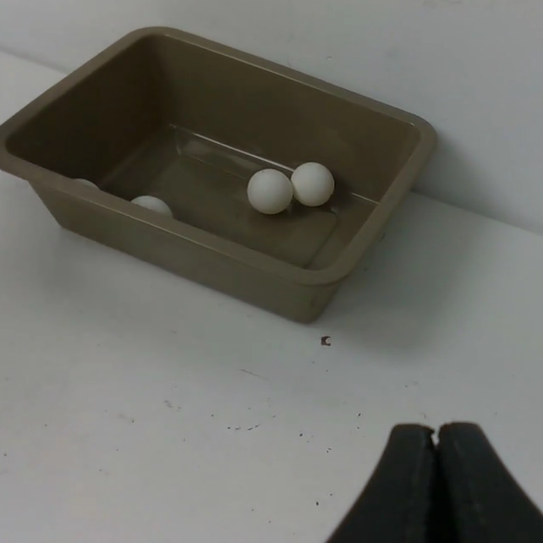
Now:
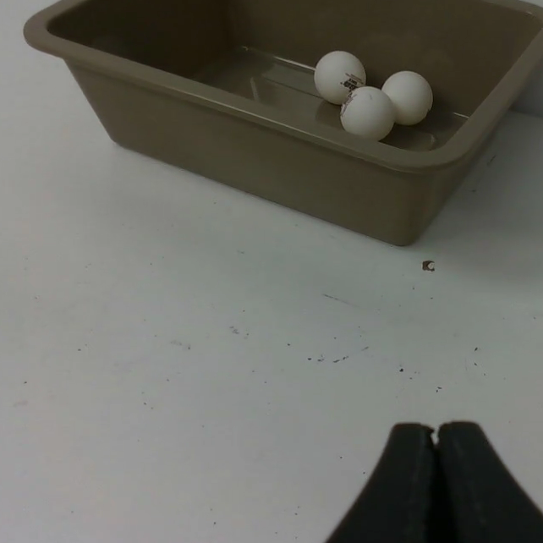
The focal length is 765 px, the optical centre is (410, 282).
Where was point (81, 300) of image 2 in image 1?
[44, 380]
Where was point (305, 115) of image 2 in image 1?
[226, 195]
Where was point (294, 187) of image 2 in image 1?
[217, 278]
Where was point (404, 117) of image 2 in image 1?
[310, 202]
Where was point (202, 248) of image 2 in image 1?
[141, 329]
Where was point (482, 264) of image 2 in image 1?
[368, 338]
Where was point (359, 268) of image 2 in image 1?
[269, 345]
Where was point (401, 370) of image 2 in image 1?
[301, 434]
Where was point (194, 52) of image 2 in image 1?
[127, 136]
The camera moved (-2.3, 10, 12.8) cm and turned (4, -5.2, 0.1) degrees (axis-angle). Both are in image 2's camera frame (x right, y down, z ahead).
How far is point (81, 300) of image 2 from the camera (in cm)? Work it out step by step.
In image 1: (44, 380)
Lens distortion: small
With the camera's turn undone = (44, 380) rotated by (-4, 5.2, -0.1) degrees = (123, 431)
Shift in y = 431 − 300 = 131 px
Pixels from centre = 431 − 282 = 149 px
Depth = (focal length × move down − pixels from centre × move ahead) ÷ shift = (765 × 10 − 149 × 12.8) ÷ 131 = (7650 − 1907.2) ÷ 131 = 5742.8 ÷ 131 = 43.8 cm
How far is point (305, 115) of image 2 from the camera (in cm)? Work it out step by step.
In image 1: (226, 195)
Lens distortion: small
With the camera's turn undone = (226, 195) rotated by (-4, 5.2, -0.1) degrees = (299, 250)
Shift in y = 250 − 115 = 135 px
Pixels from centre = 250 − 282 = -32 px
Depth = (focal length × move down − pixels from centre × move ahead) ÷ shift = (765 × 10 − (-32) × 12.8) ÷ 135 = (7650 − (-409.6)) ÷ 135 = 8059.6 ÷ 135 = 59.7 cm
